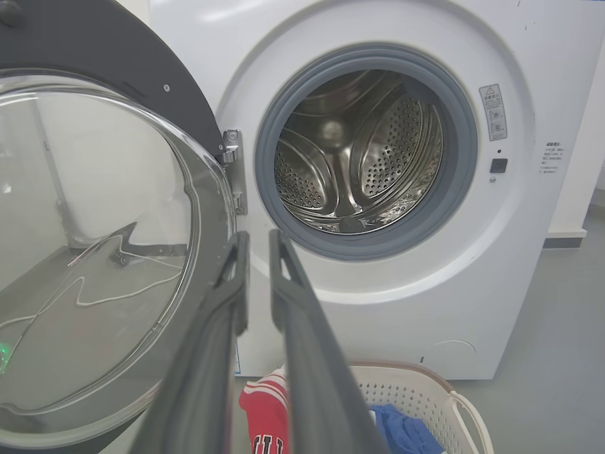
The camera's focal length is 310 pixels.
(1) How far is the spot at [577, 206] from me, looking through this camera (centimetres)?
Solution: Roughly 116.9cm from the viewpoint.
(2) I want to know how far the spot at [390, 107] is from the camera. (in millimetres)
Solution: 811mm or so.
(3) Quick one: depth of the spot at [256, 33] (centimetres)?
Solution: Depth: 39.9cm.
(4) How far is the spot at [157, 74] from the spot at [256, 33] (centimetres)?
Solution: Best guess: 16.4cm.
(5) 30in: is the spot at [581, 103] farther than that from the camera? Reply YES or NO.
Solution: NO
